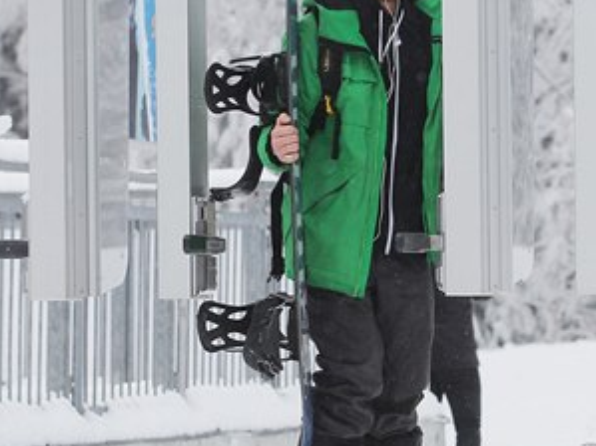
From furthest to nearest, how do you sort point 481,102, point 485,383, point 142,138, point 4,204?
point 485,383
point 142,138
point 4,204
point 481,102

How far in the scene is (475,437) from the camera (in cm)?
2323

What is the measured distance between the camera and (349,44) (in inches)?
484

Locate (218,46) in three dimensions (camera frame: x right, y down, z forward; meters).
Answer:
(-0.87, -1.93, 50.99)

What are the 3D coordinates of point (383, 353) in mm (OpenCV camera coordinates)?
(229, 349, 12483)

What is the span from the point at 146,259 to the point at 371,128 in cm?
784

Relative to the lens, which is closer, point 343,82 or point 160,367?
point 343,82

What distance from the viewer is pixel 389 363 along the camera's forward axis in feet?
41.1

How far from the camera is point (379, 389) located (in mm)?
12335

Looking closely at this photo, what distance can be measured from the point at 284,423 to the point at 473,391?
1.76 m

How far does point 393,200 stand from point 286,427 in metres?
9.29

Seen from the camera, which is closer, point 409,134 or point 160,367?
point 409,134

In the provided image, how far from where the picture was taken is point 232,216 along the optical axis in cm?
2177

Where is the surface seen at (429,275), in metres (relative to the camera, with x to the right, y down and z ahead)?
(0.36, 0.14, 12.66)

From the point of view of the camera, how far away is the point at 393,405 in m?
12.6

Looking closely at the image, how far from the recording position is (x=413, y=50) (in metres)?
12.4

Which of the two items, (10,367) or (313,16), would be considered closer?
(313,16)

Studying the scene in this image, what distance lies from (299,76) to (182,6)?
1.18ft

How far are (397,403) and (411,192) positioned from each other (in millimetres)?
586

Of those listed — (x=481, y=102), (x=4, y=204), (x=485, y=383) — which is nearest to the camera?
(x=481, y=102)

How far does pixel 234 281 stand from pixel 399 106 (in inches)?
368

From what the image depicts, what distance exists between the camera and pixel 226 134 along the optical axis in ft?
173

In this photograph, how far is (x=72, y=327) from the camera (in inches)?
735
